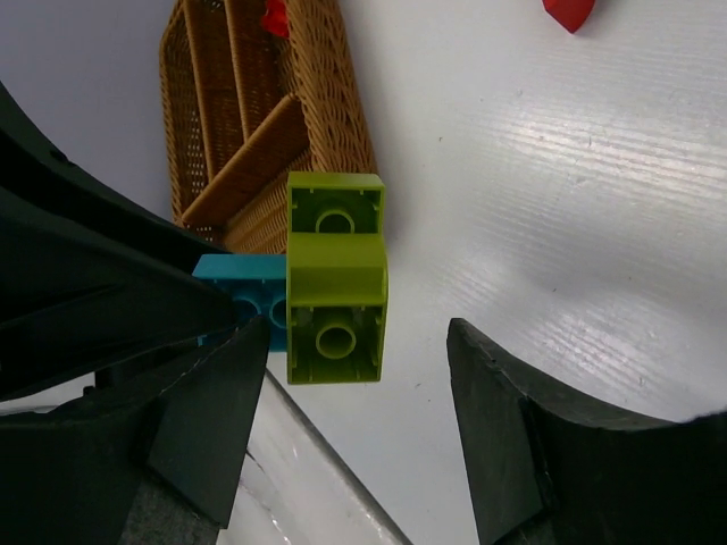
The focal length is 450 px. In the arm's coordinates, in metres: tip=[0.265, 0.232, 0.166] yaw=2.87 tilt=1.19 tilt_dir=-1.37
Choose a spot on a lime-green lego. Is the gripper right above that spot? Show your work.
Lime-green lego: at (336, 250)
Where the gripper would land: (356, 325)
Gap right in the picture ≈ 0.004 m
Gap up in the picture ≈ 0.024 m
Picture right, in the arm's axes = (cos(yaw), sin(yaw)) = (cos(2.87), sin(2.87)) = (-0.963, 0.268)
Picture up, in the arm's axes = (-sin(yaw), cos(yaw)) = (-0.268, -0.963)
Move = gap right * picture right + gap up * picture up = 0.004 * (-0.963, 0.268) + 0.024 * (-0.268, -0.963) = (-0.010, -0.022) m
Goal = tip + move = (0.265, 0.232) + (-0.010, -0.022) = (0.255, 0.210) m
Length of the move = sqrt((-0.010)^2 + (-0.022)^2) = 0.024 m
Lined up (within 0.02 m)? 0.024 >= 0.02, so no
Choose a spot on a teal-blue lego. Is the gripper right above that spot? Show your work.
Teal-blue lego: at (253, 278)
Where the gripper would land: (356, 325)
Gap right in the picture ≈ -0.023 m
Gap up in the picture ≈ 0.015 m
Picture right, in the arm's axes = (cos(yaw), sin(yaw)) = (cos(2.87), sin(2.87)) = (-0.963, 0.268)
Picture up, in the arm's axes = (-sin(yaw), cos(yaw)) = (-0.268, -0.963)
Move = gap right * picture right + gap up * picture up = -0.023 * (-0.963, 0.268) + 0.015 * (-0.268, -0.963) = (0.018, -0.021) m
Goal = tip + move = (0.265, 0.232) + (0.018, -0.021) = (0.283, 0.211) m
Length of the move = sqrt(0.018^2 + (-0.021)^2) = 0.028 m
Lined up (within 0.02 m)? 0.028 >= 0.02, so no
